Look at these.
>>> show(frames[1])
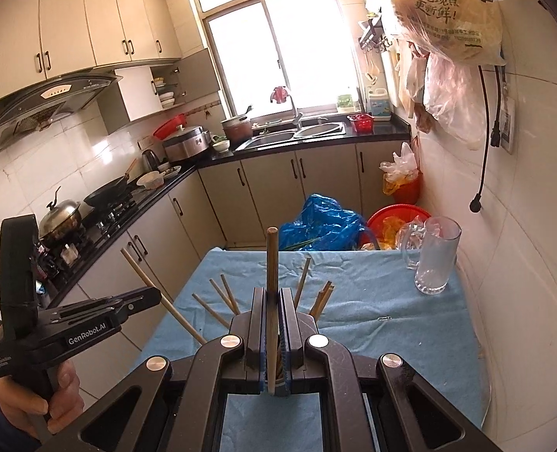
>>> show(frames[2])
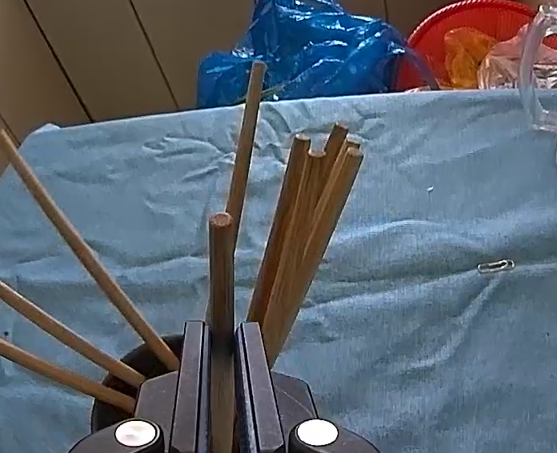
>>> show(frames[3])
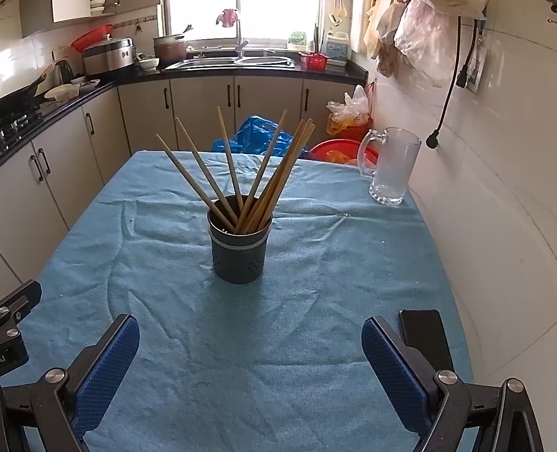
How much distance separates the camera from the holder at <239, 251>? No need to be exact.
0.3m
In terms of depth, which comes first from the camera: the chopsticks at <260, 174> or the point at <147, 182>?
The chopsticks at <260, 174>
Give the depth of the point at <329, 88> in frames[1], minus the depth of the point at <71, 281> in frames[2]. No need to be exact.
1.2m
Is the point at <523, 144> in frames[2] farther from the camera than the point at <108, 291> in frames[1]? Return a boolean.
False
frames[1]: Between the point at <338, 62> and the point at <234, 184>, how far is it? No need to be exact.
1.3m
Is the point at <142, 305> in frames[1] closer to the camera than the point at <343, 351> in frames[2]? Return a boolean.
True
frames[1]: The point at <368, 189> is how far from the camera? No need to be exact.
1.4m
